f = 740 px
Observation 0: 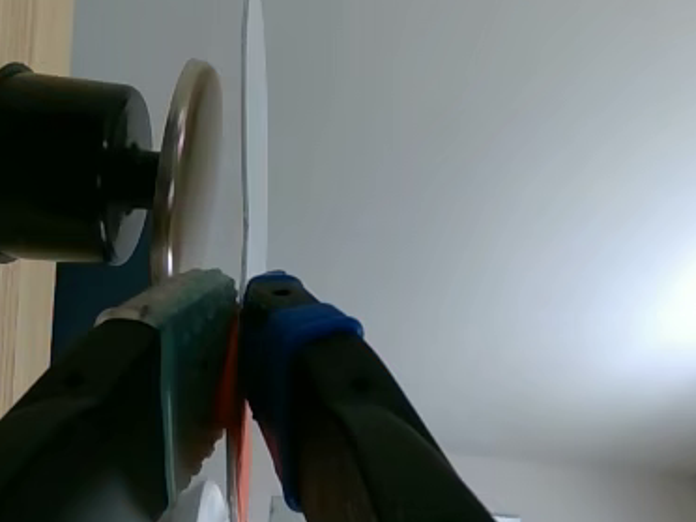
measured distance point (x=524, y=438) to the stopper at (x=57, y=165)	2.56 m
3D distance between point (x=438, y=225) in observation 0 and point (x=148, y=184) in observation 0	1.46 m
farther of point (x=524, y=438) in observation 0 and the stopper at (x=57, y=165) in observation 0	Point (x=524, y=438) in observation 0
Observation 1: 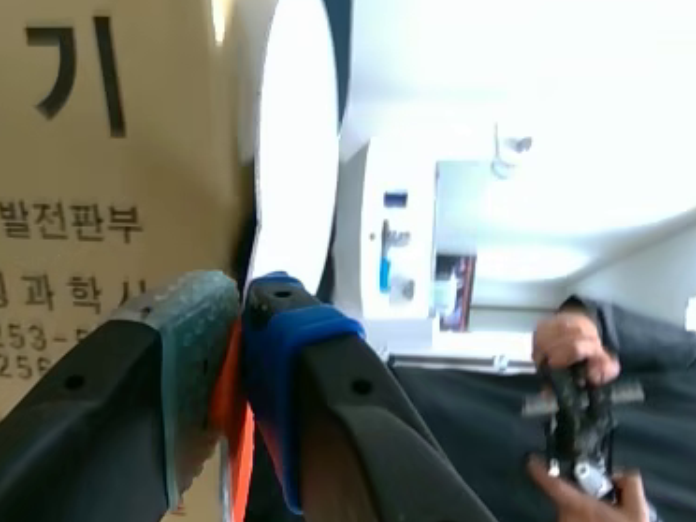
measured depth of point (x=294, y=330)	0.09 m
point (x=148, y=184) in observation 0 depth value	0.14 m
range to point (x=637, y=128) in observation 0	1.31 m
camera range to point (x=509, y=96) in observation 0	1.26 m
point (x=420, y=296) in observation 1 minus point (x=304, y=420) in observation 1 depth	2.38 m
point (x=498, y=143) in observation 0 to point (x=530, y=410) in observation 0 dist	1.23 m
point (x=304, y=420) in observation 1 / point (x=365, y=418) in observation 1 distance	0.02 m
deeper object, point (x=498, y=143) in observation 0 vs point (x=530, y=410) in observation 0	Point (x=530, y=410) in observation 0
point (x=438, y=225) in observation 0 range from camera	1.58 m
